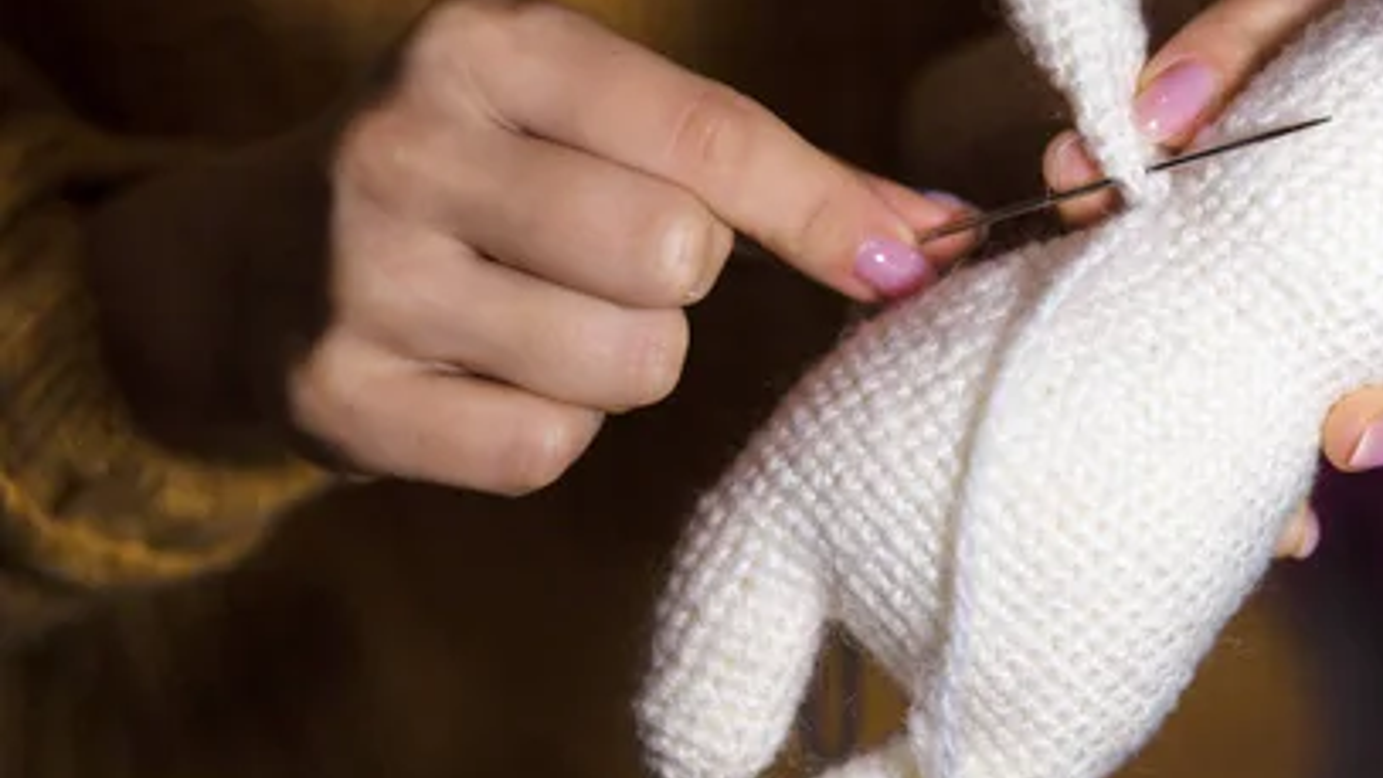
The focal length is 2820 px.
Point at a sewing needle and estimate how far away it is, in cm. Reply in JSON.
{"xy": [1109, 181], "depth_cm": 41.0}
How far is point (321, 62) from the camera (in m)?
0.553
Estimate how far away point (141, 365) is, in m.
0.475
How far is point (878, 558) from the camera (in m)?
0.399
